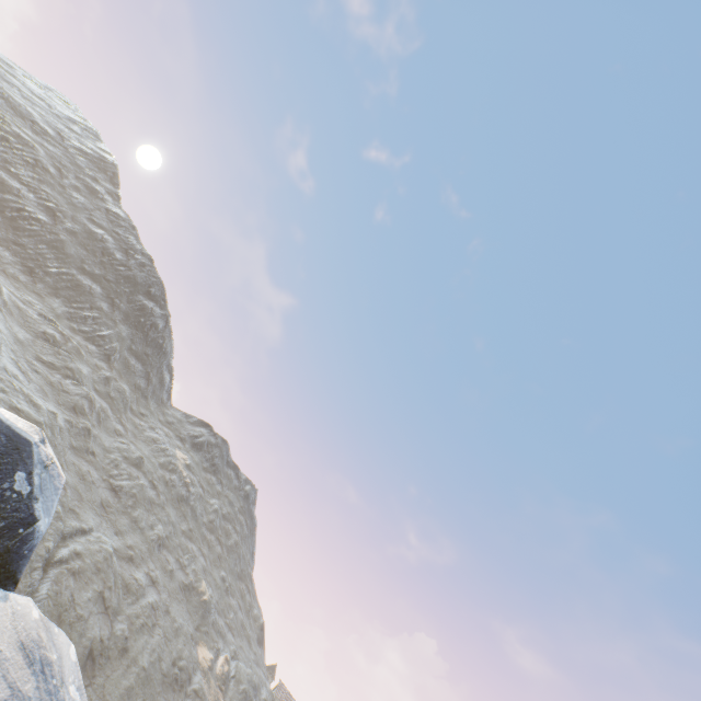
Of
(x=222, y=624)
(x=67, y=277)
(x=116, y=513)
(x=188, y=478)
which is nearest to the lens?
(x=116, y=513)

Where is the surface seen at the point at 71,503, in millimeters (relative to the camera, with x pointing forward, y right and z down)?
(34000, -27041, 14822)

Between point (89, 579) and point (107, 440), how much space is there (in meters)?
27.5

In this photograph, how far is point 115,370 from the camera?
68500 mm

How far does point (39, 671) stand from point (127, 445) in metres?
56.5

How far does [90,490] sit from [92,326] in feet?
127

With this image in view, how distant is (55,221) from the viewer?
6588 centimetres

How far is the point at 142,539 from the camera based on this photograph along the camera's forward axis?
45.8m

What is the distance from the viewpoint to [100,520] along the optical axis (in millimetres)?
38312

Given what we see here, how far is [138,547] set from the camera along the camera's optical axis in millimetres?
43406

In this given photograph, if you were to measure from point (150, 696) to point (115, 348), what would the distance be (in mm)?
57933

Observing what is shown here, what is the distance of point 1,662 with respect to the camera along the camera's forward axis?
899 cm

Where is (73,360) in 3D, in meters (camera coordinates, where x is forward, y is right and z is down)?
(51.88, -40.93, 1.54)

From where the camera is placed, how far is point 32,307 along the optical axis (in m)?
51.8

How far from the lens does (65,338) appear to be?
2143 inches

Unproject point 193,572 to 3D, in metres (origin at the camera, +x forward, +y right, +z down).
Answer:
(56.38, -25.28, 35.67)

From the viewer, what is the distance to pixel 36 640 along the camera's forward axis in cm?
1047

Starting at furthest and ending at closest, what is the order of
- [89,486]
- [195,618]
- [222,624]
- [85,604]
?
[222,624]
[195,618]
[89,486]
[85,604]

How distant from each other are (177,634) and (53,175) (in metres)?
83.8

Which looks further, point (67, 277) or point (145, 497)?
point (67, 277)

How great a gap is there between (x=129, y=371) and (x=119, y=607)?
52090 mm

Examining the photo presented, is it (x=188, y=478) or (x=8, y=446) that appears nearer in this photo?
(x=8, y=446)

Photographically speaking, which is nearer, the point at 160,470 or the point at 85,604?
the point at 85,604
